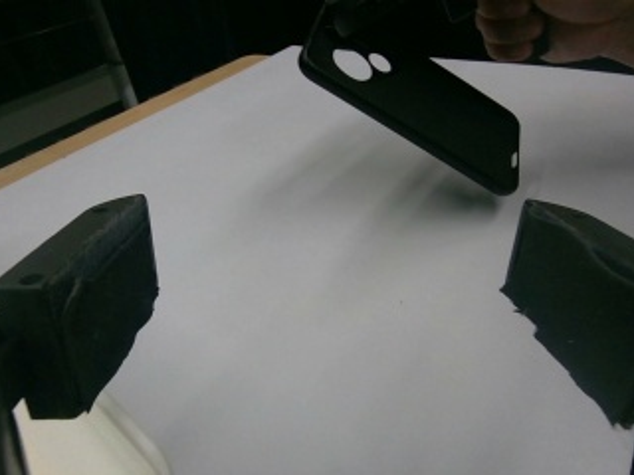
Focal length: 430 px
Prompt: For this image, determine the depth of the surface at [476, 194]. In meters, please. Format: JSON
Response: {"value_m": 0.329}

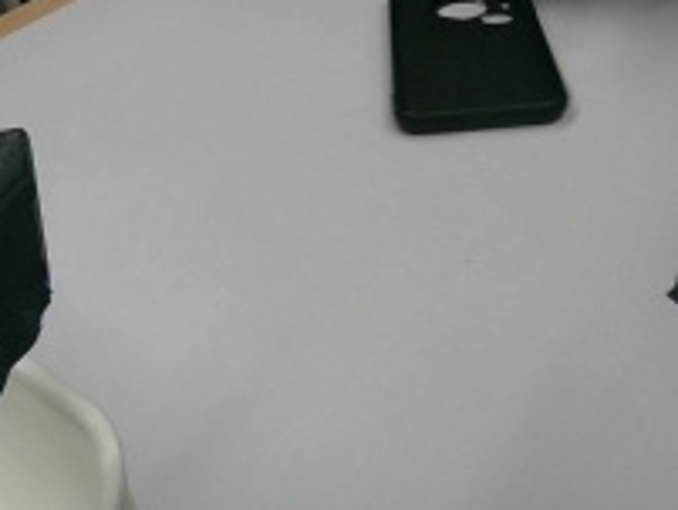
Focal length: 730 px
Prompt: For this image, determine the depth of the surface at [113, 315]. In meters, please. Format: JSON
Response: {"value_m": 0.270}

